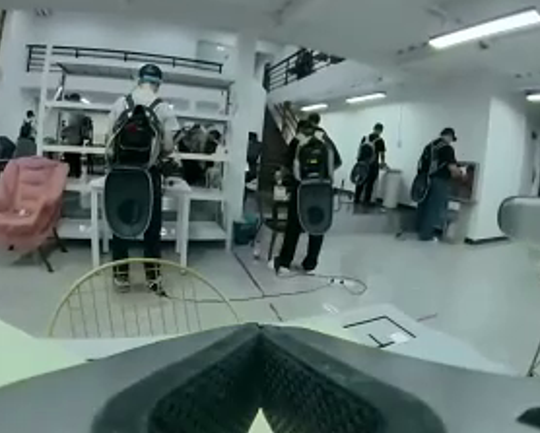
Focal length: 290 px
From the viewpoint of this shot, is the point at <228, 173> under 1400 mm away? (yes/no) No.
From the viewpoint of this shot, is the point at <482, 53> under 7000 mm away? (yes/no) Yes.
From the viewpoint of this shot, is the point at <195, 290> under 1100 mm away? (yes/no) No.
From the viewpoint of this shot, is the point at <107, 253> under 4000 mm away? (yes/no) Yes.
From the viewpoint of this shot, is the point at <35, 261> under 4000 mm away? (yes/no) Yes.
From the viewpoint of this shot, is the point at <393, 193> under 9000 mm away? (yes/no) Yes.
